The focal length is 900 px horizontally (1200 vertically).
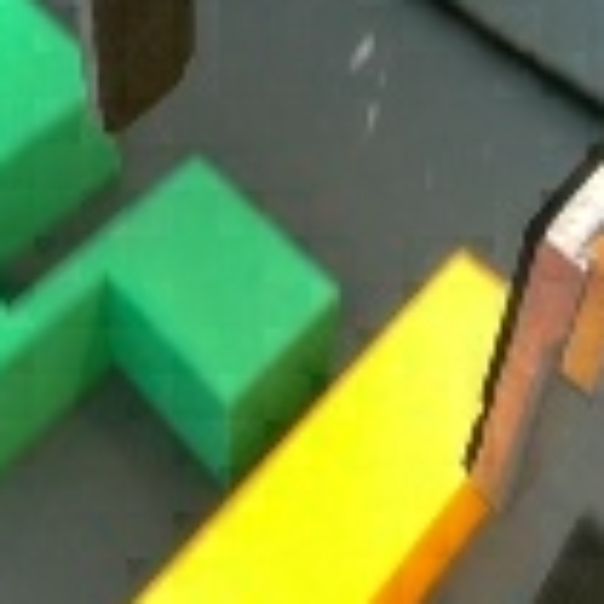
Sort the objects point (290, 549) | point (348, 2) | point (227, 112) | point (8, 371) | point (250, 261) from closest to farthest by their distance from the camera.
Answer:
1. point (290, 549)
2. point (8, 371)
3. point (250, 261)
4. point (227, 112)
5. point (348, 2)

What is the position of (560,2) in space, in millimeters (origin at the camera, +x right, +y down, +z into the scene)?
(99, -86, 364)

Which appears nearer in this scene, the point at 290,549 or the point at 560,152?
the point at 290,549

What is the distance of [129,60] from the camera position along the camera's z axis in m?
0.18

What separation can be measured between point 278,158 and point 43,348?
4.61 inches

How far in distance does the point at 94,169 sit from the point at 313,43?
10.4 cm

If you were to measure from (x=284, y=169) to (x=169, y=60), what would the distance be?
5.85 inches

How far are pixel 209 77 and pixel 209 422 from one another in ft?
0.46

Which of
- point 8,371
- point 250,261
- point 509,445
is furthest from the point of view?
point 250,261

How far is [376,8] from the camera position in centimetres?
38.7

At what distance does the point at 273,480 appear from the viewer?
217 mm

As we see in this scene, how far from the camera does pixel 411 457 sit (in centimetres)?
22.4

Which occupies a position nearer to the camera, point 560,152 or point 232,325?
point 232,325

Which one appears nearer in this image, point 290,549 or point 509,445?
point 509,445

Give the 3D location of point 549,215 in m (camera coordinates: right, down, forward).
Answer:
(0.031, -0.008, 0.117)

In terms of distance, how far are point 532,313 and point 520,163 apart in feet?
0.76

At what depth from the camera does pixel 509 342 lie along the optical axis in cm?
12.5

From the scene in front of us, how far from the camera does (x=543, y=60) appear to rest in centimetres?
36.7

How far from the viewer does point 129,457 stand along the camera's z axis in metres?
0.26

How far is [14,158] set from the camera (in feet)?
0.93

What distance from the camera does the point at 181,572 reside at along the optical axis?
20.2 cm

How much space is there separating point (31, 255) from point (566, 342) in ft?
0.73

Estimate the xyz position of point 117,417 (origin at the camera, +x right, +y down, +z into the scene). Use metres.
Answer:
(-0.056, 0.026, 0.269)
